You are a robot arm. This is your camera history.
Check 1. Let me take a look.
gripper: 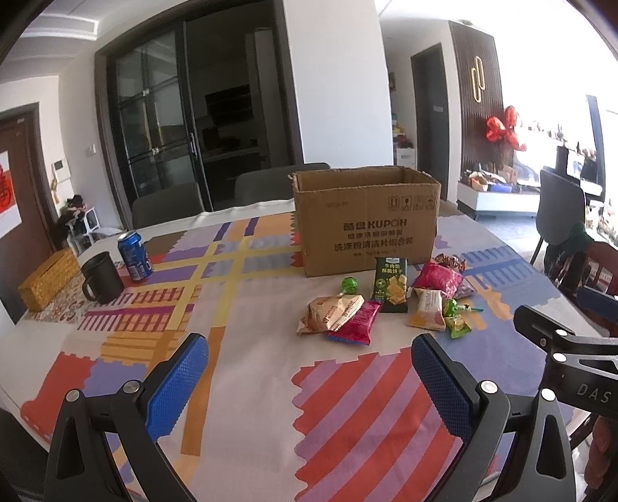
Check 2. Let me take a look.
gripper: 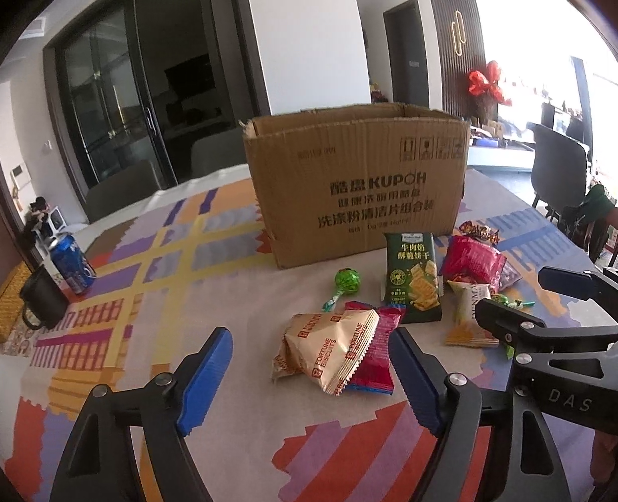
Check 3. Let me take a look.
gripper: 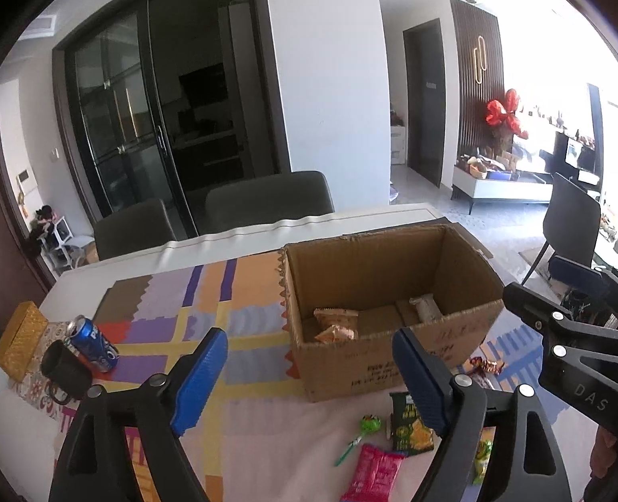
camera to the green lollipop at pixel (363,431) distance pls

22.1 centimeters

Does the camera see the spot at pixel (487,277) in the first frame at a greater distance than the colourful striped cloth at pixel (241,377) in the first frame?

yes

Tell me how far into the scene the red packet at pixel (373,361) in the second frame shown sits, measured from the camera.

15.9 centimeters

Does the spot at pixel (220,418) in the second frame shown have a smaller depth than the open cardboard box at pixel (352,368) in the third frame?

yes

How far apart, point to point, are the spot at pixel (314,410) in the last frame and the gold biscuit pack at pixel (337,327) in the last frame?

11.3 centimeters

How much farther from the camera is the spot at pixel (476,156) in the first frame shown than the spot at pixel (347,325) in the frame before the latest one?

195.5 centimeters

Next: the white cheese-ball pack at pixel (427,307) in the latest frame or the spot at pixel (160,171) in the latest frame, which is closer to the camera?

the white cheese-ball pack at pixel (427,307) in the latest frame

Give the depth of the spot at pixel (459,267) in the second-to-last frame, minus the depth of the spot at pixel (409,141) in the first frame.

-315.5 centimeters

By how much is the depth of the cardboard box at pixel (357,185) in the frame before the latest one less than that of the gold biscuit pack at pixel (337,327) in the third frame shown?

7.9 centimeters

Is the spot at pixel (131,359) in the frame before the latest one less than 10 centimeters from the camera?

no

